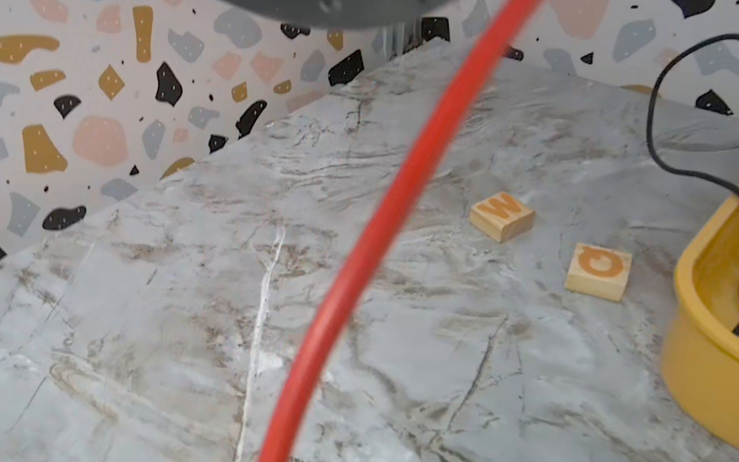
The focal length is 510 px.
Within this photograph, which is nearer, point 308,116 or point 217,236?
point 217,236

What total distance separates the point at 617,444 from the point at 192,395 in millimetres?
228

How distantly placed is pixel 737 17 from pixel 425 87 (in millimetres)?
234

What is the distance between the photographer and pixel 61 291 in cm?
37.3

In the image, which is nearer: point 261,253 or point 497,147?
point 261,253

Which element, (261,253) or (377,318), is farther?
(261,253)

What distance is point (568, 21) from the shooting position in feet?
1.98

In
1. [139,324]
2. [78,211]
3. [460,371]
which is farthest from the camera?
[78,211]

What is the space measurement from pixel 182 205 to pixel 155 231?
40 mm

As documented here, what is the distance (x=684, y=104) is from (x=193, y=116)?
1.484ft

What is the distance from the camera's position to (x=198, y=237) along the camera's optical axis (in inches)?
16.72

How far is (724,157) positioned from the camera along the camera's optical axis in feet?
1.57

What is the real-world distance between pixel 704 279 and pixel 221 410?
268 millimetres

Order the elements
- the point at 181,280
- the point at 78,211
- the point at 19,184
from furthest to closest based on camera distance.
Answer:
the point at 78,211 → the point at 19,184 → the point at 181,280

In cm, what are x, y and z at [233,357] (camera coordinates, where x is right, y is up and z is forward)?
(-9.0, -7.9, 32.7)

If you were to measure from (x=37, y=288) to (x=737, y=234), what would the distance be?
0.47 metres

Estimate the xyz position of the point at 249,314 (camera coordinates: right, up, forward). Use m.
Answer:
(-0.086, -0.056, 0.358)

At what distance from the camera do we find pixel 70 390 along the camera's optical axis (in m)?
0.30

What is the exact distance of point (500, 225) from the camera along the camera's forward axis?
0.41 meters

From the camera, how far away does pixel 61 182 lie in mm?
486

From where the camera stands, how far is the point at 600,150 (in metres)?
0.50

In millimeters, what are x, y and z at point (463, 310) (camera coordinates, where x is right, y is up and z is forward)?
(55, -49, 362)

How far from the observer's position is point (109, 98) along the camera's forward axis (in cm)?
49.5
